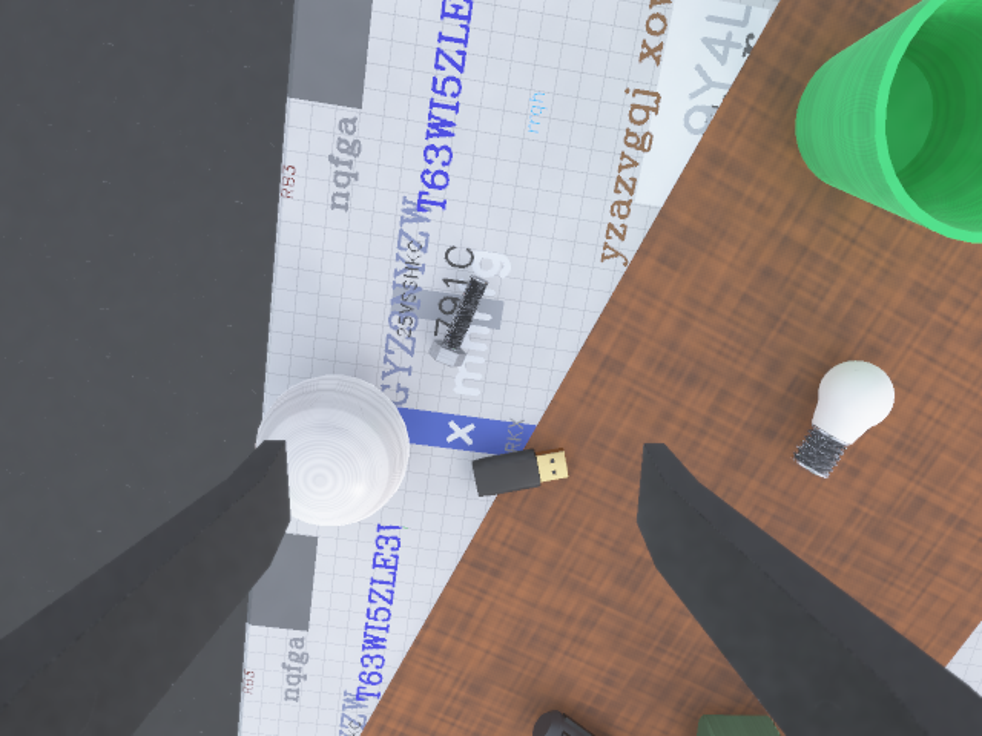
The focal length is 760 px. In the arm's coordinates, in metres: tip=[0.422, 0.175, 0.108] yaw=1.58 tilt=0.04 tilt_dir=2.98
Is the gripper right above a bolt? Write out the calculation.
Bolt: at (459, 325)
Going straight down, the gripper lands at: (464, 320)
Offset right in the picture ≈ -0.002 m
Offset up in the picture ≈ -0.002 m
Picture right, in the arm's axes = (cos(yaw), sin(yaw)) = (cos(1.58), sin(1.58)) = (-0.009, 1.000)
Picture up, in the arm's axes = (-sin(yaw), cos(yaw)) = (-1.000, -0.009)
Move = offset right × picture right + offset up × picture up = -0.002 × (-0.009, 1.000) + (-0.002) × (-1.000, -0.009) = (0.002, -0.002) m
New position = tip + move = (0.422, 0.175) + (0.002, -0.002) = (0.424, 0.173) m
Length of the move = √(0.002² + (-0.002)²) = 0.003 m
Lined up (within 0.02 m)? 0.003 < 0.02, so yes
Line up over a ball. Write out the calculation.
Ball: at (338, 448)
Going straight down, the gripper lands at: (464, 320)
Offset right in the picture ≈ -0.043 m
Offset up in the picture ≈ -0.036 m
Picture right, in the arm's axes = (cos(yaw), sin(yaw)) = (cos(1.58), sin(1.58)) = (-0.009, 1.000)
Picture up, in the arm's axes = (-sin(yaw), cos(yaw)) = (-1.000, -0.009)
Move = offset right × picture right + offset up × picture up = -0.043 × (-0.009, 1.000) + (-0.036) × (-1.000, -0.009) = (0.036, -0.043) m
New position = tip + move = (0.422, 0.175) + (0.036, -0.043) = (0.458, 0.132) m
Length of the move = √(0.036² + (-0.043)²) = 0.056 m
Already lined up (within 0.02 m)? 0.056 ≥ 0.02, so no
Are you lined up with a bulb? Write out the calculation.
Bulb: at (844, 413)
Going straight down, the gripper lands at: (464, 320)
Offset right in the picture ≈ 0.148 m
Offset up in the picture ≈ -0.032 m
Picture right, in the arm's axes = (cos(yaw), sin(yaw)) = (cos(1.58), sin(1.58)) = (-0.009, 1.000)
Picture up, in the arm's axes = (-sin(yaw), cos(yaw)) = (-1.000, -0.009)
Move = offset right × picture right + offset up × picture up = 0.148 × (-0.009, 1.000) + (-0.032) × (-1.000, -0.009) = (0.031, 0.148) m
New position = tip + move = (0.422, 0.175) + (0.031, 0.148) = (0.453, 0.323) m
Length of the move = √(0.031² + 0.148²) = 0.151 m
Lined up (within 0.02 m)? 0.151 ≥ 0.02, so no
